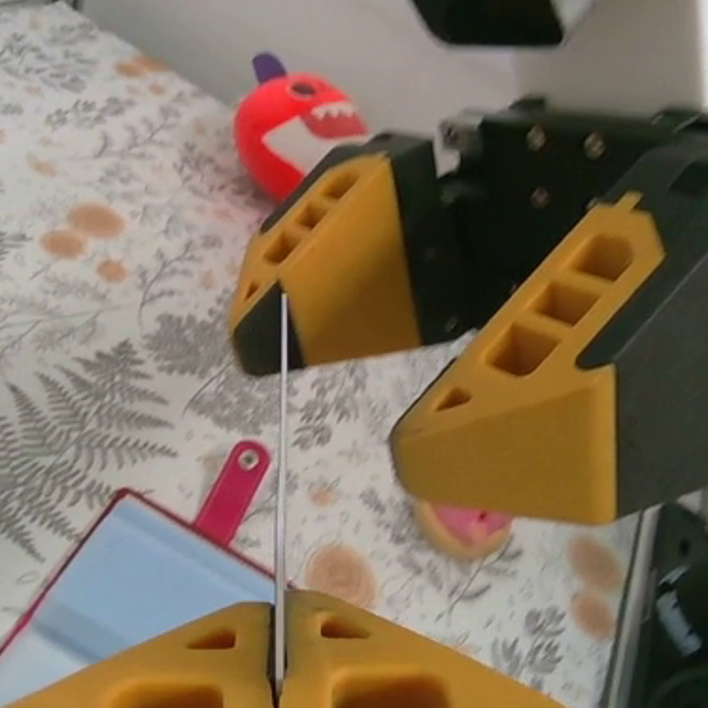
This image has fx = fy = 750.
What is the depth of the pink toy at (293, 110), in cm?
61.2
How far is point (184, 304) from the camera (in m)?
0.50
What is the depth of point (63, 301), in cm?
46.4
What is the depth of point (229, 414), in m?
0.45
